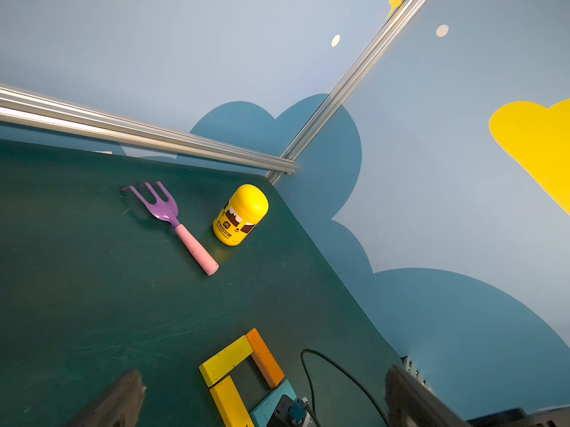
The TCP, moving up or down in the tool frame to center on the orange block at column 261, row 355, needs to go 253 mm down.
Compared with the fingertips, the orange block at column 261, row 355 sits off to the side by 3 mm to the left.
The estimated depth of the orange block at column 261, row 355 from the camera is 386 mm.
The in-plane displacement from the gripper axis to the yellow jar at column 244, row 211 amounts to 35 mm to the left and 88 mm down.
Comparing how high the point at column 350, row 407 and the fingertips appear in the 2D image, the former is lower.
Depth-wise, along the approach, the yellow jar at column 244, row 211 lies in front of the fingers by 349 mm.
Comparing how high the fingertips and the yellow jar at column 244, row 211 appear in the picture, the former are lower.
